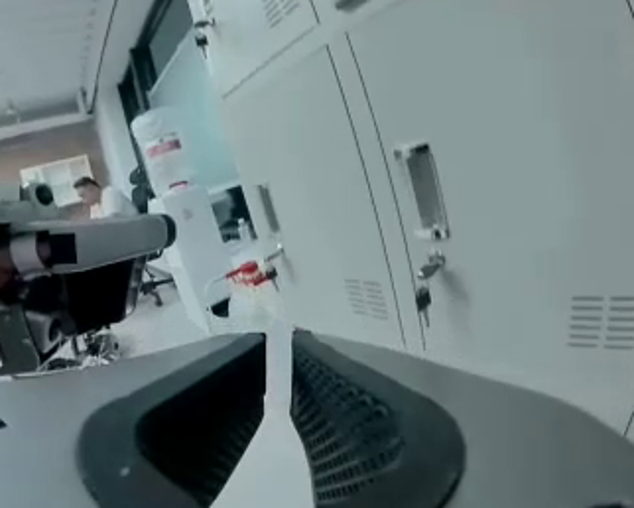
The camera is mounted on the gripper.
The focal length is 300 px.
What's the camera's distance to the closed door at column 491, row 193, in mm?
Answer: 262 millimeters
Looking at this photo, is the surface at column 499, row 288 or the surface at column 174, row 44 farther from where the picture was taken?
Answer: the surface at column 174, row 44
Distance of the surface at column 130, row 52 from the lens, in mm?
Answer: 2233 millimeters
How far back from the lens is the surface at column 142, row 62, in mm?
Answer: 2306 millimeters
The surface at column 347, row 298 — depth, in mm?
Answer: 472 millimeters
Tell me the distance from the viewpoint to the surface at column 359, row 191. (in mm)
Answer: 365 millimeters
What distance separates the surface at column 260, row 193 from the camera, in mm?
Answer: 510 millimeters
